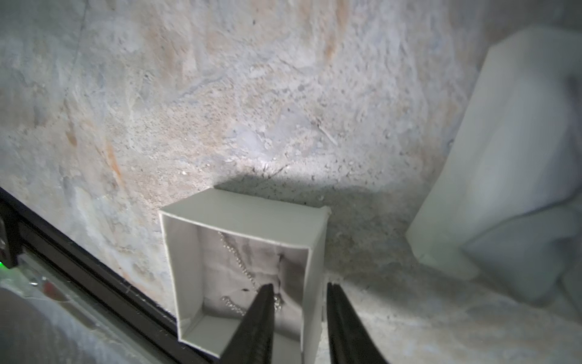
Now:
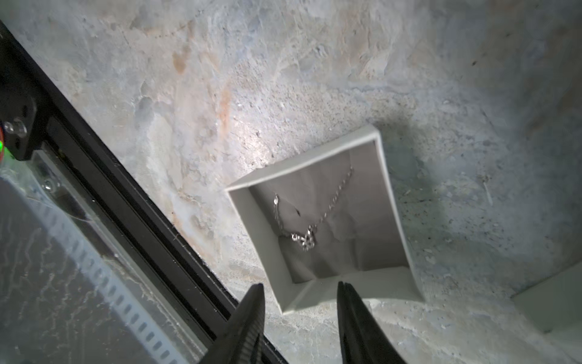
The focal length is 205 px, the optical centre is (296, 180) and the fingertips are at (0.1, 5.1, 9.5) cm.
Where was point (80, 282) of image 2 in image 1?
[86, 359]
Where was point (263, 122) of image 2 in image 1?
[140, 157]
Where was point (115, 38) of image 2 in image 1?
[30, 140]
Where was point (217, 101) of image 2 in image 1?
[105, 156]
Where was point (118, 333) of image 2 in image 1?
out of view
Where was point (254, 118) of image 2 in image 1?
[134, 157]
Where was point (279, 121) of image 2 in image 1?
[150, 151]
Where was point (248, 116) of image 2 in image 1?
[129, 158]
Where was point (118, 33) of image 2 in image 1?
[30, 135]
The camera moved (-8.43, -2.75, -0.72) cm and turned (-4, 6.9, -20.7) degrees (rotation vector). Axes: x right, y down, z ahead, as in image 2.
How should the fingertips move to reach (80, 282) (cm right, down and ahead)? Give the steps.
Same point in image 1: (86, 359)
Lens distortion: small
Corrected for the turn = (86, 359) rotated by (4, -6.9, 20.7) degrees = (-16, 264)
Shift in x = -16 − 80 = -96 px
Pixels from centre = -16 − 296 = -312 px
Depth = (focal length × move right − pixels from centre × move ahead) / shift = (205 × (-8.43) − (-312) × (-0.72)) / (-96) = (-1728.15 − 224.64) / (-96) = -1952.79 / (-96) = 20.3 cm
Right of the camera ≈ -21.5 cm
Down from the camera ≈ 9.5 cm
Offset = (right, down, depth) − fingertips = (-21.5, 9.5, 20.3) − (0.1, 5.1, 9.5) = (-21.6, 4.4, 10.8) cm
Between the fingers? no
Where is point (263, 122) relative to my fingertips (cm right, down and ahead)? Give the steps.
Same point in image 1: (140, 157)
Lens distortion: small
Corrected for the turn = (140, 157) rotated by (4, -6.9, 20.7) degrees = (118, 74)
Shift in x = 118 − 263 = -145 px
Pixels from centre = 118 − 296 = -178 px
Depth = (focal length × move right − pixels from centre × move ahead) / shift = (205 × (-8.43) − (-178) × (-0.72)) / (-145) = (-1728.15 − 128.16) / (-145) = -1856.31 / (-145) = 12.8 cm
Right of the camera ≈ -2.0 cm
Down from the camera ≈ -3.4 cm
Offset = (right, down, depth) − fingertips = (-2.0, -3.4, 12.8) − (0.1, 5.1, 9.5) = (-2.1, -8.5, 3.3) cm
Between the fingers? no
